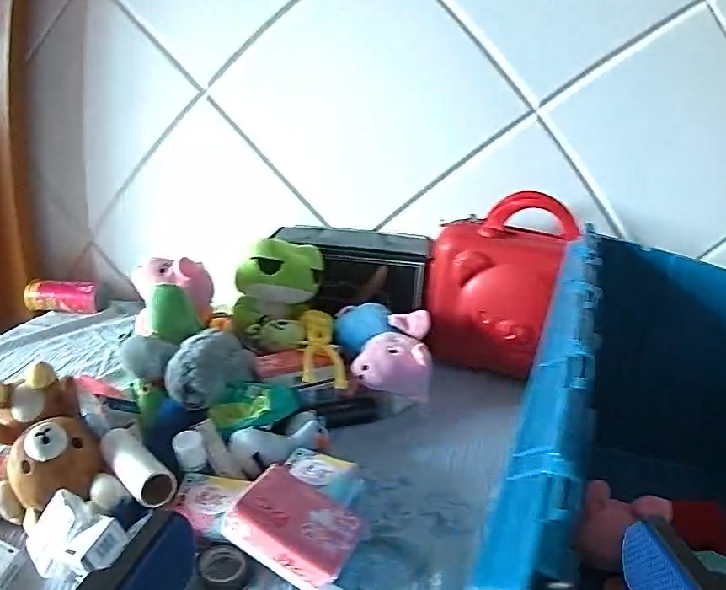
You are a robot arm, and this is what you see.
Query: Compute the depth of pixel <353, 179> in camera coordinates.
[A] 42.9 cm
[B] 92.1 cm
Result: B
Query: Pixel <399, 7> and pixel <437, 556>: which one is nearer to the camera?
[A] pixel <399, 7>
[B] pixel <437, 556>
Result: B
Query: Estimate the real-world distance between pixel <437, 556> and pixel <376, 222>.
[A] 61.3 cm
[B] 36.9 cm
Result: A
Query: Give me the range from the camera to pixel <335, 185>.
[A] 172.7 cm
[B] 93.0 cm
[C] 50.1 cm
Result: B
Query: Give me the range from the camera to pixel <2, 182>.
[A] 152.4 cm
[B] 30.7 cm
[C] 89.3 cm
[D] 52.4 cm
Result: C
Query: depth check: pixel <376, 222> vs pixel <632, 304>, which is farther
[A] pixel <376, 222>
[B] pixel <632, 304>
Result: A
Query: how far between pixel <2, 182> and pixel <353, 179>
[A] 133.7 cm
[B] 42.0 cm
[C] 75.0 cm
Result: C
